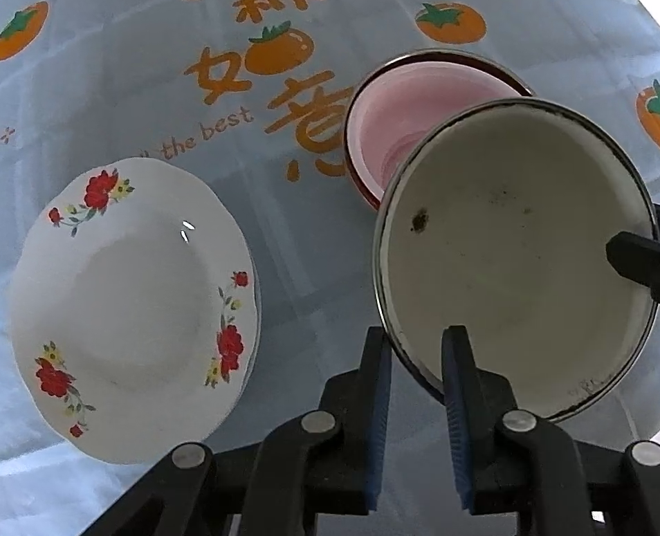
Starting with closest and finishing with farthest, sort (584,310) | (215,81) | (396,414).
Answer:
1. (584,310)
2. (396,414)
3. (215,81)

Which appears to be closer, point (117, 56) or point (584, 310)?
point (584, 310)

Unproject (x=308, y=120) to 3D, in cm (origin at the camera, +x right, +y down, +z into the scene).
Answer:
(-1.8, -10.3, 28.9)

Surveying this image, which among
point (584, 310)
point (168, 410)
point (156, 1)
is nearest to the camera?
point (584, 310)

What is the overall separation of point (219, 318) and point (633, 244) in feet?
0.66

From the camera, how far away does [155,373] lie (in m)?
0.24

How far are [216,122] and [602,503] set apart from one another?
0.31 meters

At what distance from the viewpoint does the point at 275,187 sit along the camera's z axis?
0.28 meters

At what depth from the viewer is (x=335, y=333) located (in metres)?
0.26

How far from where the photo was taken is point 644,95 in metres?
0.29

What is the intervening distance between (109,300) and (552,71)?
0.38m

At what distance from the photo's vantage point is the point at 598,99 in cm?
28.9

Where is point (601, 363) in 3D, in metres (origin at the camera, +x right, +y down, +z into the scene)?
(0.094, 0.037, 0.126)

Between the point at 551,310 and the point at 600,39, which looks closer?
the point at 551,310

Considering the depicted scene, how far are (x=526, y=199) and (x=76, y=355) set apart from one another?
273 millimetres

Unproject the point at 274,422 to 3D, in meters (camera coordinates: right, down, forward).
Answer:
(-0.036, 0.094, 0.246)

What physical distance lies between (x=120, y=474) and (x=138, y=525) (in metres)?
0.23

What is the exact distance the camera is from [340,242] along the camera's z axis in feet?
0.88

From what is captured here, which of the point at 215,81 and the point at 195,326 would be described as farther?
the point at 215,81

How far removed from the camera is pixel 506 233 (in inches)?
6.39

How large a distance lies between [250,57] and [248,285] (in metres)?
0.20

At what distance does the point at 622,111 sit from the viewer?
0.28m

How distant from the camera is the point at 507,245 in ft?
0.53
